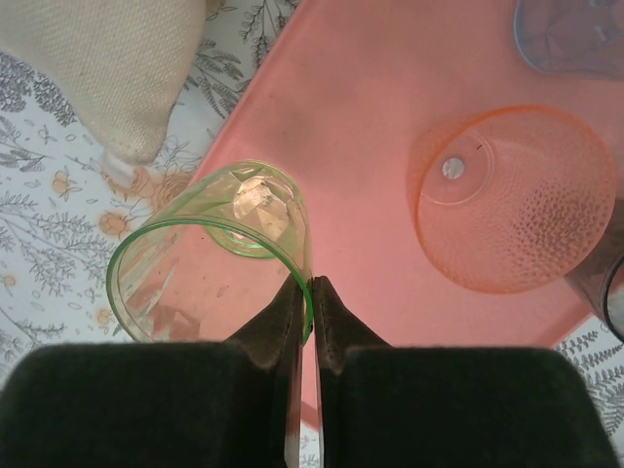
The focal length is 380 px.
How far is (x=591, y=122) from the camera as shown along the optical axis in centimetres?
22.7

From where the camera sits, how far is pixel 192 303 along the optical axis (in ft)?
0.553

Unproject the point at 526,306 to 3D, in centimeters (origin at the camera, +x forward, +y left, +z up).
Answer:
(27.0, -15.1, -5.3)

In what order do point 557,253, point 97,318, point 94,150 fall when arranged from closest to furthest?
1. point 557,253
2. point 94,150
3. point 97,318

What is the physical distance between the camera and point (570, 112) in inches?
8.92

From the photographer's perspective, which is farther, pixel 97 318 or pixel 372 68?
pixel 97 318

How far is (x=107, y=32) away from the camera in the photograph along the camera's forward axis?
14.9cm

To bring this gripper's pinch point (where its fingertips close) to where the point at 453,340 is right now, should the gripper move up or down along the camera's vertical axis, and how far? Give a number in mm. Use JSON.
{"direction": "down", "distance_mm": 61}

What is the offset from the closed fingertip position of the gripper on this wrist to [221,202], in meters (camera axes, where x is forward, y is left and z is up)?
(0.002, 0.035, 0.031)

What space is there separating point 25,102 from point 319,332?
27.9 cm

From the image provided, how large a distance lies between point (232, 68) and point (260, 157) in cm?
5.7

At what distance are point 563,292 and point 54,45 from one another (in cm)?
32.0

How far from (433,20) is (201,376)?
0.786 ft

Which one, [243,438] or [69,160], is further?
[69,160]

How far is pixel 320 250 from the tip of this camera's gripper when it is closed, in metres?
0.120

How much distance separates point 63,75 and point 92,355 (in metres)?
0.172

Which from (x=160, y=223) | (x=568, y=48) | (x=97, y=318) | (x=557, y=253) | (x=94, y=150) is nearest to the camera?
(x=160, y=223)

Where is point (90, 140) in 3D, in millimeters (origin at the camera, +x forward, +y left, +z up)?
(260, 153, 63)

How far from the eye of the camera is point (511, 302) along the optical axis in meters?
0.270

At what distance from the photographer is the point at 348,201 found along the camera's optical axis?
0.256 meters

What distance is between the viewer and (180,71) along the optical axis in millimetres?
174

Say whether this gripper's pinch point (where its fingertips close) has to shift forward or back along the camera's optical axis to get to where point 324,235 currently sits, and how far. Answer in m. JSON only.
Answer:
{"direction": "forward", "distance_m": 0.116}

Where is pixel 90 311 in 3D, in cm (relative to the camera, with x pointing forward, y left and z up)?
(30.6, 18.0, -6.4)

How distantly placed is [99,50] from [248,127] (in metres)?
0.102

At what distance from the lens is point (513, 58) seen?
21.9 centimetres

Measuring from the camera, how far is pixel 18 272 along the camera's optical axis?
0.299 meters
